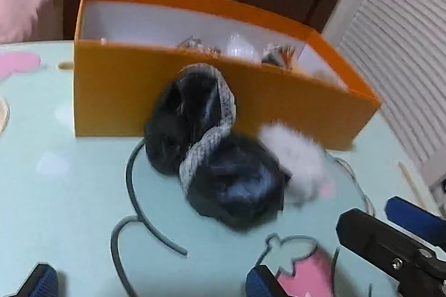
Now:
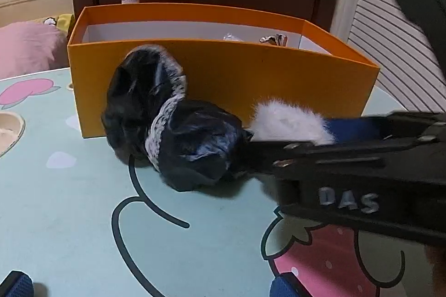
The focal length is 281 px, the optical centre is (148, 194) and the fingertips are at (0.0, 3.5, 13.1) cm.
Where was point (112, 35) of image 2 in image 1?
[112, 19]
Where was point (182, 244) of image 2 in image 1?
[180, 273]
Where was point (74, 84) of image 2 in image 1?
[76, 82]
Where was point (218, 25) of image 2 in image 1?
[226, 22]
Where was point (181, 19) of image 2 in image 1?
[193, 10]
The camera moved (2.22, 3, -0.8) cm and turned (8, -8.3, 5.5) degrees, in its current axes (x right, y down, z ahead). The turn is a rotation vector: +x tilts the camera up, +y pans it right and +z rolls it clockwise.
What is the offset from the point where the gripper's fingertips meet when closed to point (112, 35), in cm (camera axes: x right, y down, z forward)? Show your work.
In image 1: (112, 19)
Lens distortion: too large to triangulate
Estimated depth ~ 24.1 cm
Right of the camera ~ -3.6 cm
Down from the camera ~ -15.4 cm
Offset = (right, down, depth) - fingertips = (-3.6, -15.4, 24.1) - (0.0, 3.5, 13.1) = (-3.6, -18.9, 11.0) cm
Between the fingers? no
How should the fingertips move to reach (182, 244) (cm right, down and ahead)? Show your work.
In image 1: (180, 273)
Lens distortion: small
With the camera's turn undone = (180, 273) rotated by (-8, 8.3, -5.5) degrees = (235, 315)
Parallax in y = 315 - 244 = 71 px
Pixels from centre = 315 - 194 = 121 px
Depth = (focal length * move down - pixels from centre * move ahead) / parallax = (281 * 3 - 121 * (-0.8)) / 71 = (843 - (-96.8)) / 71 = 939.8 / 71 = 13.2 cm
Right of the camera = (x - centre x) * depth / focal length = (182 - 148) * 13.2 / 281 = 1.6 cm
Down from the camera = (y - centre y) * depth / focal length = (244 - 194) * 13.2 / 281 = 2.3 cm
Offset = (right, down, depth) - fingertips = (1.6, 2.3, 13.2) - (0.0, 3.5, 13.1) = (1.6, -1.2, 0.1) cm
Between the fingers? maybe
